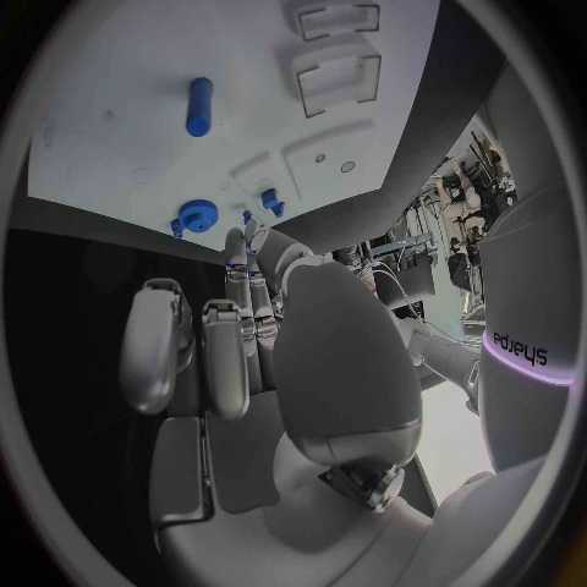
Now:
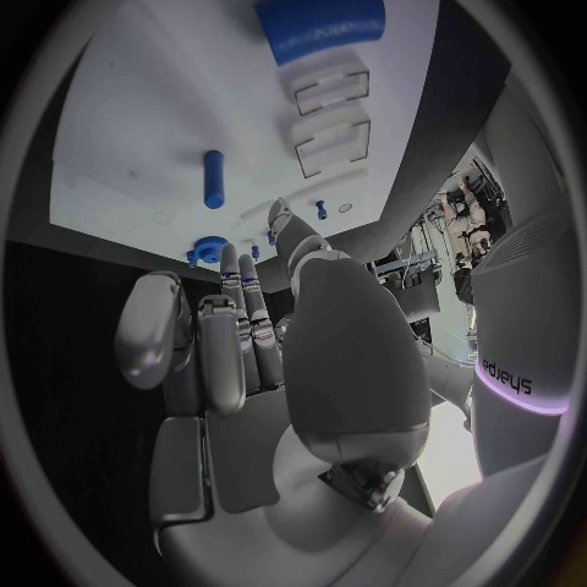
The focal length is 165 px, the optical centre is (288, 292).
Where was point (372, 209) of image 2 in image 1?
[374, 174]
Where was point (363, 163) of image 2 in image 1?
[370, 110]
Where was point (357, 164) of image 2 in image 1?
[364, 111]
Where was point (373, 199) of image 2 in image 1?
[377, 161]
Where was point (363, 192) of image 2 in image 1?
[367, 150]
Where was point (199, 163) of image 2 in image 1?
[184, 94]
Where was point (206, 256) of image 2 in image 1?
[191, 223]
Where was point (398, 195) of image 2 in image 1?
[401, 159]
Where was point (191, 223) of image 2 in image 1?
[175, 181]
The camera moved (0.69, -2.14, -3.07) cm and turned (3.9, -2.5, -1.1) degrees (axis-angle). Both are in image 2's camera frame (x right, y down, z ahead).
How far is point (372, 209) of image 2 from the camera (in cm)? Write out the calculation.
Same point in image 1: (374, 174)
Lens distortion: too large to triangulate
Estimated depth ≈ 26.8 cm
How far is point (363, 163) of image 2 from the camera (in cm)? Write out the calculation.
Same point in image 1: (370, 110)
Lens distortion: too large to triangulate
Estimated depth ≈ 16.1 cm
